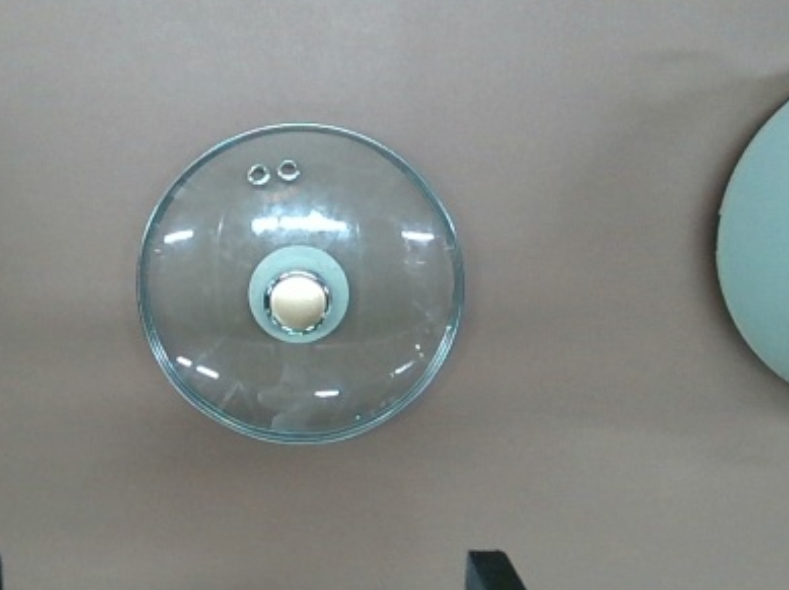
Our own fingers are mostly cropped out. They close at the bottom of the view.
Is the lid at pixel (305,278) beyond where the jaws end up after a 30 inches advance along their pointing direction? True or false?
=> false
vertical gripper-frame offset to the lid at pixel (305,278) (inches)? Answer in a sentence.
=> The up/down offset of the lid at pixel (305,278) from the tool axis, in the end effector's frame, is 1.0 inches up.
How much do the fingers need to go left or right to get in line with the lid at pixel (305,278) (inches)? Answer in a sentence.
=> In the left-right direction, the lid at pixel (305,278) is displaced from the claw by 0.9 inches to the right.
